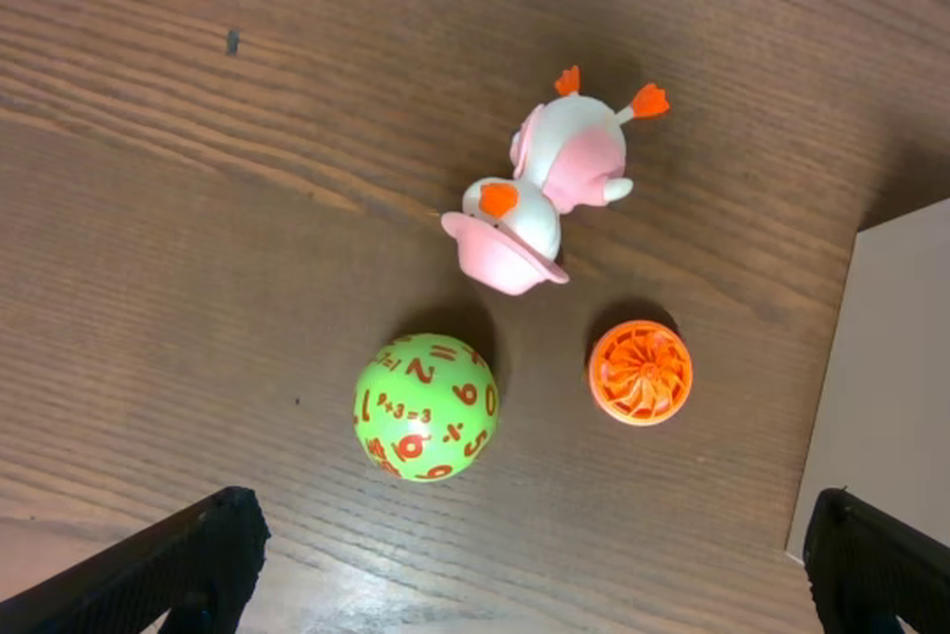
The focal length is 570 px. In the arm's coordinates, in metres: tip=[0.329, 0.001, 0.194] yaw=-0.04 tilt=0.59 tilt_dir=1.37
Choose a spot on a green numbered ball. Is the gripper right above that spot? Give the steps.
Green numbered ball: at (424, 407)
Spot straight below the gripper: (484, 441)
Gap right in the image ≈ -0.025 m
Gap up in the image ≈ 0.015 m
Image right, in the arm's axes = (cos(yaw), sin(yaw)) = (cos(-0.04), sin(-0.04)) = (0.999, -0.040)
Image up, in the arm's axes = (-sin(yaw), cos(yaw)) = (0.040, 0.999)
Move = gap right · image right + gap up · image up = -0.025 · (0.999, -0.040) + 0.015 · (0.040, 0.999) = (-0.024, 0.016) m
Goal = tip + move = (0.329, 0.001) + (-0.024, 0.016) = (0.305, 0.017) m
Length of the move = √((-0.024)² + 0.016²) = 0.029 m
Lined up (within 0.02 m)? 0.029 ≥ 0.02, so no
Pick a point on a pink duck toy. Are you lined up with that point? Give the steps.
Pink duck toy: at (569, 141)
Spot straight below the gripper: (484, 441)
Gap right in the image ≈ 0.038 m
Gap up in the image ≈ 0.138 m
Image right, in the arm's axes = (cos(yaw), sin(yaw)) = (cos(-0.04), sin(-0.04)) = (0.999, -0.040)
Image up, in the arm's axes = (-sin(yaw), cos(yaw)) = (0.040, 0.999)
Move = gap right · image right + gap up · image up = 0.038 · (0.999, -0.040) + 0.138 · (0.040, 0.999) = (0.043, 0.136) m
Goal = tip + move = (0.329, 0.001) + (0.043, 0.136) = (0.372, 0.137) m
Length of the move = √(0.043² + 0.136²) = 0.143 m
Lined up (within 0.02 m)? 0.143 ≥ 0.02, so no
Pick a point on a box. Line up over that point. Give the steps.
Box: at (949, 439)
Spot straight below the gripper: (484, 441)
Gap right in the image ≈ 0.178 m
Gap up in the image ≈ 0.004 m
Image right, in the arm's axes = (cos(yaw), sin(yaw)) = (cos(-0.04), sin(-0.04)) = (0.999, -0.040)
Image up, in the arm's axes = (-sin(yaw), cos(yaw)) = (0.040, 0.999)
Move = gap right · image right + gap up · image up = 0.178 · (0.999, -0.040) + 0.004 · (0.040, 0.999) = (0.178, -0.003) m
Goal = tip + move = (0.329, 0.001) + (0.178, -0.003) = (0.507, -0.002) m
Length of the move = √(0.178² + (-0.003)²) = 0.178 m
Lined up before moving (within 0.02 m)? 0.178 ≥ 0.02, so no
